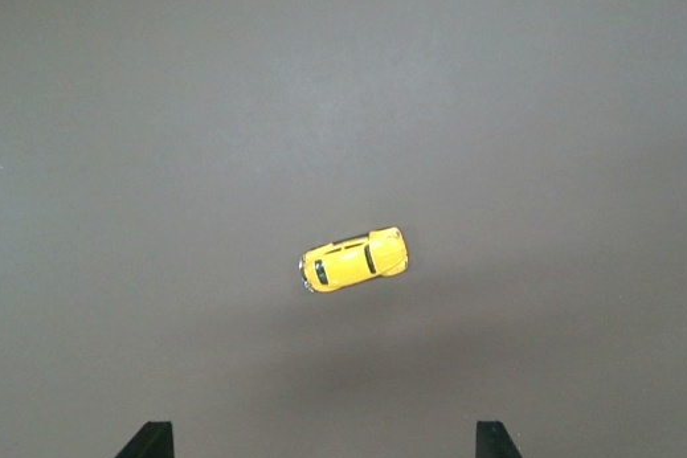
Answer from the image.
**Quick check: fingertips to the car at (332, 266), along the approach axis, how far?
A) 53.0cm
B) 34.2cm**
B)

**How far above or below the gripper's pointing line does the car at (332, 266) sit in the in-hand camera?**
up 0.2cm

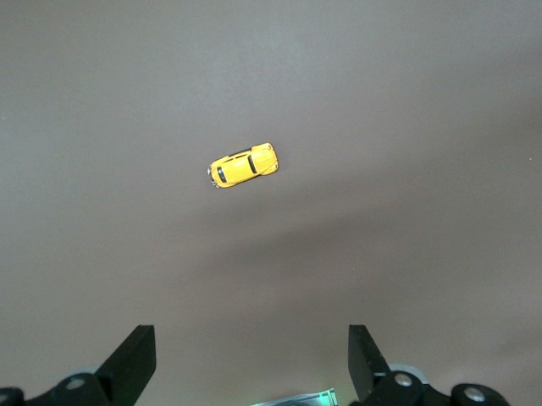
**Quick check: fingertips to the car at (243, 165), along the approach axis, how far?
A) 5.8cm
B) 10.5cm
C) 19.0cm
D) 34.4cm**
D)

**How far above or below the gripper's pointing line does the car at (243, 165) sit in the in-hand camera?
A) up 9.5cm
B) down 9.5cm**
A)

